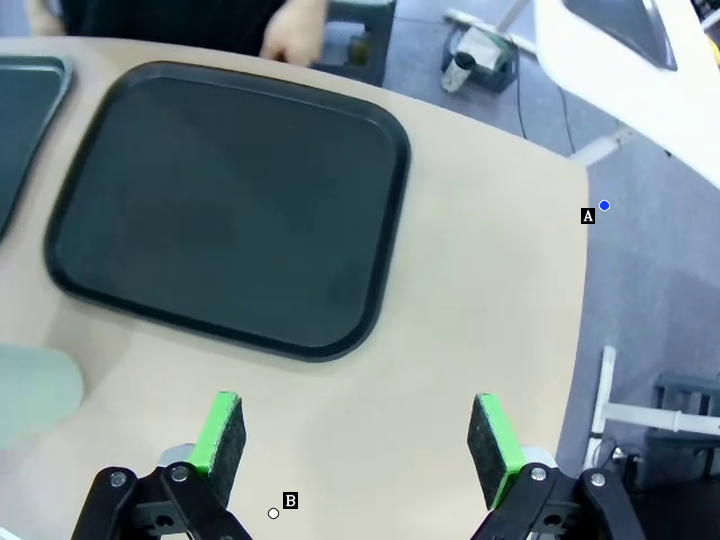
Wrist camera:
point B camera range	33.3 cm
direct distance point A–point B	175.8 cm
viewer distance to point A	154.6 cm
